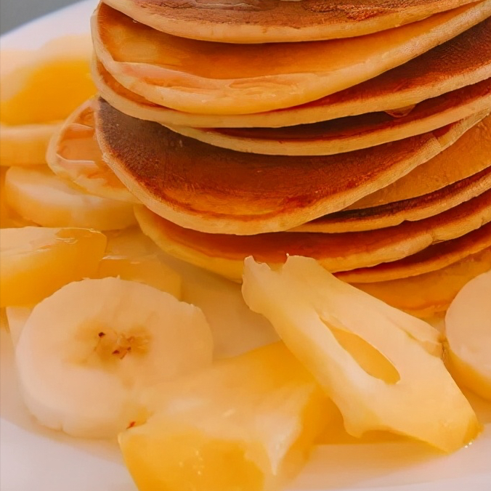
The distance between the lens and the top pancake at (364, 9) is 0.250 metres.
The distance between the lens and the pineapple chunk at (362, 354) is 0.238 metres.
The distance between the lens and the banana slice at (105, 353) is 0.247 metres.
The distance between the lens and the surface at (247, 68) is 0.252 metres.
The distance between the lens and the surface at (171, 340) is 0.252 metres.
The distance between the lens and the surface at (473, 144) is 0.276 metres.
